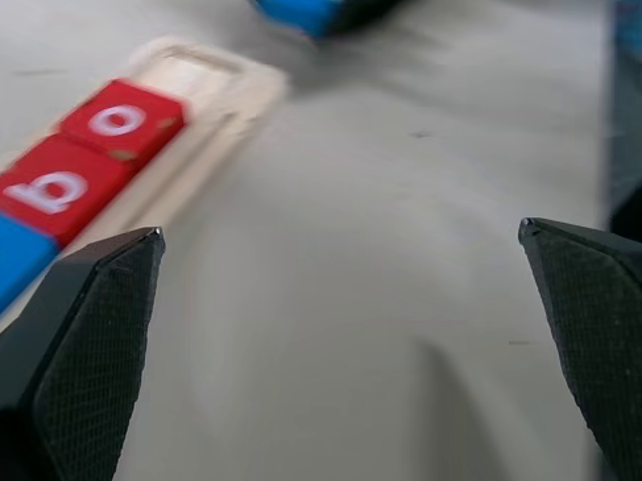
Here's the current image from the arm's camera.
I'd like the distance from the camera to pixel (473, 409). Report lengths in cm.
12.2 cm.
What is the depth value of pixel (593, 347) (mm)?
80 mm.
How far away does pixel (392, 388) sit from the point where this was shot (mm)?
123 mm.
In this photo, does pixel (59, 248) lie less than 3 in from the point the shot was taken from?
No.
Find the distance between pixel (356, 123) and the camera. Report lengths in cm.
18.4 cm.
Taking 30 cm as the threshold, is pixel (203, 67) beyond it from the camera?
No.
